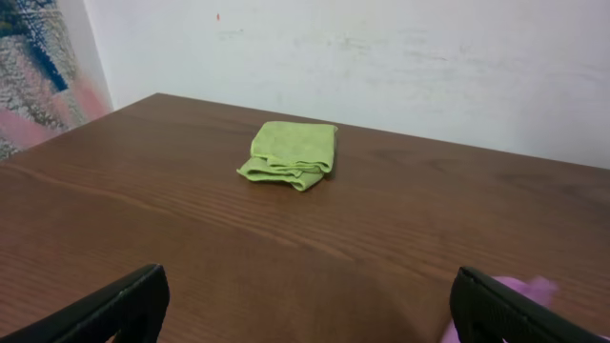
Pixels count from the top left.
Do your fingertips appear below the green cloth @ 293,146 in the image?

yes

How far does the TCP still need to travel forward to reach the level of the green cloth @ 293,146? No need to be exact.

35 centimeters

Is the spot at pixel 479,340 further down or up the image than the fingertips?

down

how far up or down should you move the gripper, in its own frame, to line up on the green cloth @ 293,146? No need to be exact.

down: 9 centimeters

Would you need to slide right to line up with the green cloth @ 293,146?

no

